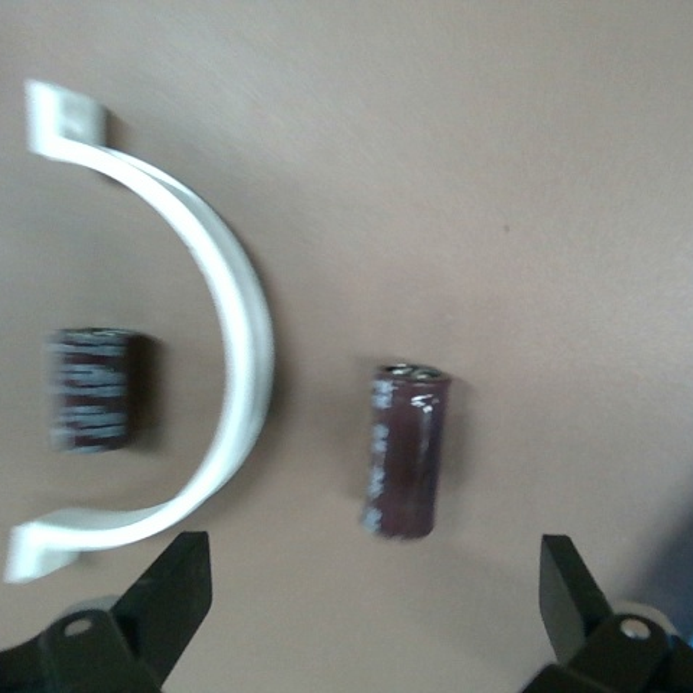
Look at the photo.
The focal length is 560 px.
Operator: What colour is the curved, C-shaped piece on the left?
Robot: The curved piece is white.
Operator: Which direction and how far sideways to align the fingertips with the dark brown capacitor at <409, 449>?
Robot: 1.0cm to the right
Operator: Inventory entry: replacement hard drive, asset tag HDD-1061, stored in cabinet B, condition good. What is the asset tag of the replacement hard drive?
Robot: HDD-1061
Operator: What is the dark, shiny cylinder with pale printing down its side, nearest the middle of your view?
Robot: An electrolytic capacitor.
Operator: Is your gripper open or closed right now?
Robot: It's open.
